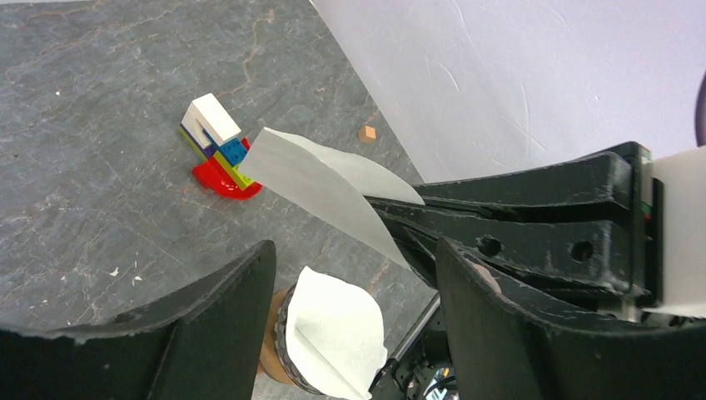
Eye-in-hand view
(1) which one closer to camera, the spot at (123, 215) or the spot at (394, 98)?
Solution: spot at (123, 215)
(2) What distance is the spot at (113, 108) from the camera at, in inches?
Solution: 18.6
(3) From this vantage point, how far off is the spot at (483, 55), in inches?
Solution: 26.7
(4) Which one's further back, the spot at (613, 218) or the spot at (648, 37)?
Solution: spot at (648, 37)
